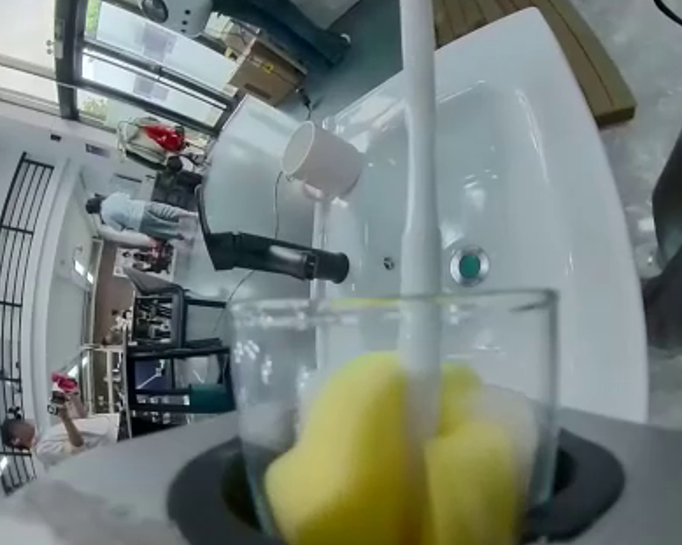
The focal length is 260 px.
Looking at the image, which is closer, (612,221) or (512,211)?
(612,221)

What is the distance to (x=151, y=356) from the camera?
1451 mm

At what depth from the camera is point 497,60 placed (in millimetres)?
242

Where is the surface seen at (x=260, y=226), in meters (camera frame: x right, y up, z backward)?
(-0.572, 0.316, -1.854)

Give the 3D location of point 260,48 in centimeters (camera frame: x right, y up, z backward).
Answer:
(-69.0, 169.7, -166.3)

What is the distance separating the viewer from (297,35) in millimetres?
1347

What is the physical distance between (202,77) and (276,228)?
283.6 cm

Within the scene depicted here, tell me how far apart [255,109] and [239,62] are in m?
0.946

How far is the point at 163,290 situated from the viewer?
1.606 m

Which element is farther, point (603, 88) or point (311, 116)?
point (311, 116)

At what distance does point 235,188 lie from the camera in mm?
2522

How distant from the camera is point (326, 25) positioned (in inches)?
72.00

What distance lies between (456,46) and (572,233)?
313 mm

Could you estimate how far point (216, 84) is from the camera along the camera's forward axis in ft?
9.670

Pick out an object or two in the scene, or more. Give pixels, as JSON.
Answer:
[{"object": "brush", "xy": [390, 509]}, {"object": "cup", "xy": [523, 354]}]

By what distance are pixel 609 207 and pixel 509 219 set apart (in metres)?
0.108

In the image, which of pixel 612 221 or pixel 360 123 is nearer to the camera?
pixel 612 221

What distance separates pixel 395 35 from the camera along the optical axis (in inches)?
47.42
